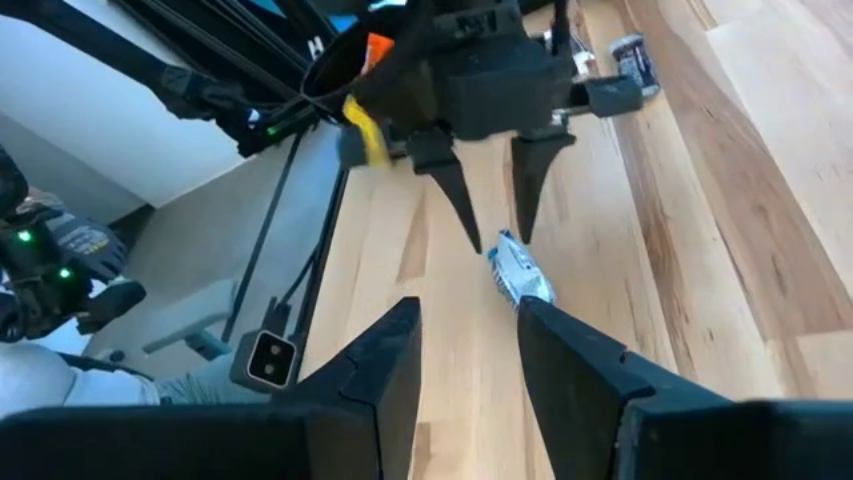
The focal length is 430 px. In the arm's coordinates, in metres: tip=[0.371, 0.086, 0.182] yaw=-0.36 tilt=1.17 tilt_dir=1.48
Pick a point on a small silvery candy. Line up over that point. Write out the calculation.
Small silvery candy: at (516, 272)
Spot straight below the gripper: (637, 478)
Gap right in the image ≈ -0.041 m
Gap up in the image ≈ 0.137 m
Image right, in the arm's axes = (cos(yaw), sin(yaw)) = (cos(-0.36), sin(-0.36)) = (0.936, -0.352)
Image up, in the arm's axes = (-sin(yaw), cos(yaw)) = (0.352, 0.936)
Move = gap right × image right + gap up × image up = -0.041 × (0.936, -0.352) + 0.137 × (0.352, 0.936) = (0.010, 0.143) m
Goal = tip + move = (0.371, 0.086) + (0.010, 0.143) = (0.381, 0.229) m
Length of the move = √(0.010² + 0.143²) = 0.143 m
Lined up before moving (within 0.02 m)? 0.143 ≥ 0.02, so no
